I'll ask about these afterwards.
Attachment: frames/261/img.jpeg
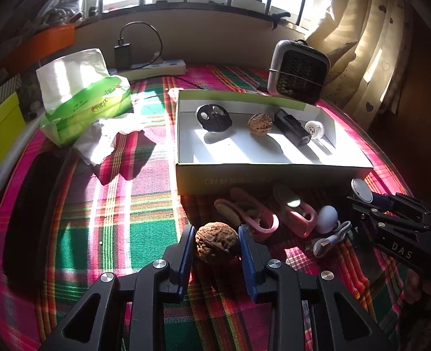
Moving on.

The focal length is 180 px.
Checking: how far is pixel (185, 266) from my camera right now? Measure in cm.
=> 7.8 cm.
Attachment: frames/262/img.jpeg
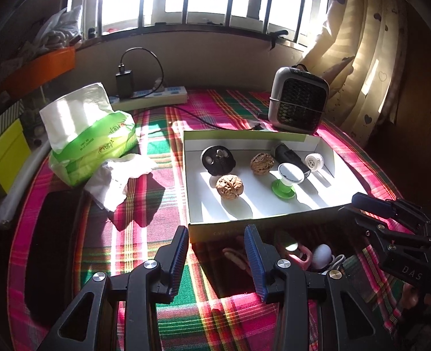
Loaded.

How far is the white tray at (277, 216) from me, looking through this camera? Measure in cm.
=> 14.4 cm.
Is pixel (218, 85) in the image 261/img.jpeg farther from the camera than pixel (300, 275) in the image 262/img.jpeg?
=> Yes.
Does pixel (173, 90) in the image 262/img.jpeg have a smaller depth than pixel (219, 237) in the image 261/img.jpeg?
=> No.
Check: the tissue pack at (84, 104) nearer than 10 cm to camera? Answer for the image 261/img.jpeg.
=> No.
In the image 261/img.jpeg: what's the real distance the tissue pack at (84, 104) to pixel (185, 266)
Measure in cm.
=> 25.0 cm.
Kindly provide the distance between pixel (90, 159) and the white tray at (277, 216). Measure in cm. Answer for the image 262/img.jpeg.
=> 22.8 cm.
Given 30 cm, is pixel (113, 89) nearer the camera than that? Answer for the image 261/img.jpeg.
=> Yes.
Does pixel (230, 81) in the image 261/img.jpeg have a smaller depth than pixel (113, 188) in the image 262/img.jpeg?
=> No.
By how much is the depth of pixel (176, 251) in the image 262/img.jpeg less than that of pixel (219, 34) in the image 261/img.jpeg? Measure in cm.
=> 35.4 cm.
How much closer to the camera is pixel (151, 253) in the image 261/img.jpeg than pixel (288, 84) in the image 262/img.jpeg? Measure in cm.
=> 16.6 cm.
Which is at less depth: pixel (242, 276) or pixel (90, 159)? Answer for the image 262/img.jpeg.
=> Pixel (242, 276).
